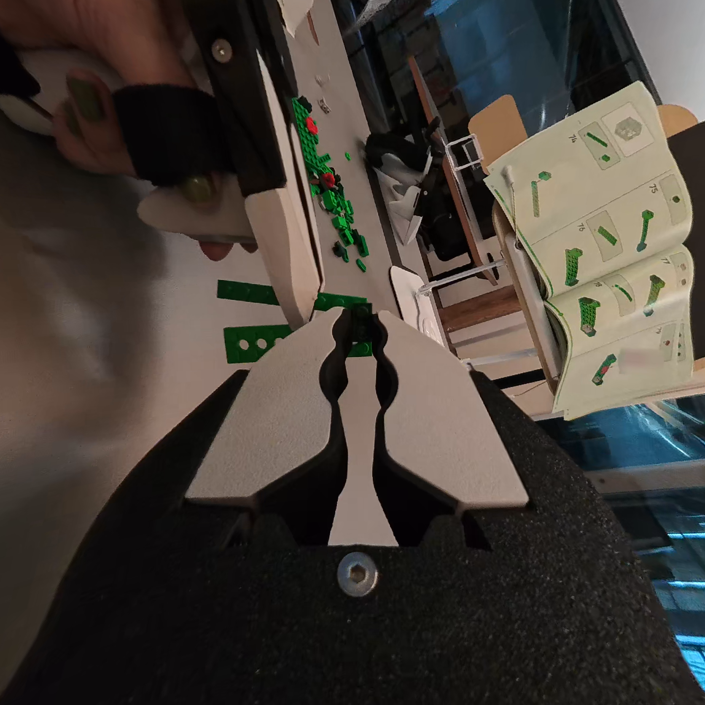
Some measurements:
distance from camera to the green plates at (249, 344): 15cm
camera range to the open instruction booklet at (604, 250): 38cm
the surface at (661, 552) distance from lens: 400cm
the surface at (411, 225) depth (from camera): 55cm
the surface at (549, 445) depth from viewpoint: 7cm
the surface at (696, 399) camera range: 309cm
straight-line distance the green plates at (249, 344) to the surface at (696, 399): 440cm
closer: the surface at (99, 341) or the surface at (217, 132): The surface at (217, 132)
